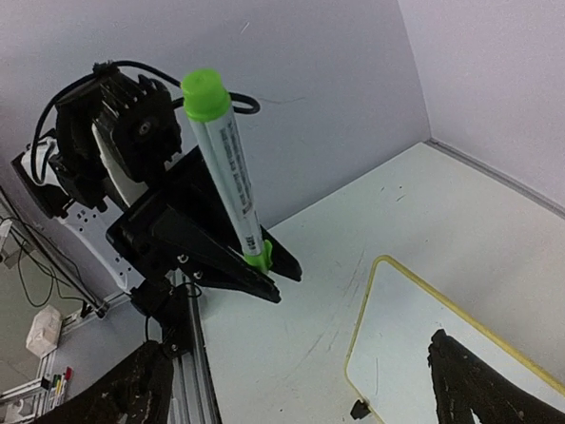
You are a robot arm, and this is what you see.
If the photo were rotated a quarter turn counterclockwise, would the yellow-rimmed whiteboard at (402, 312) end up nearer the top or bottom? top
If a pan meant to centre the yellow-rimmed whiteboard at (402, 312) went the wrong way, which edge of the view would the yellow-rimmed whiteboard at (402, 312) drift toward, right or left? right
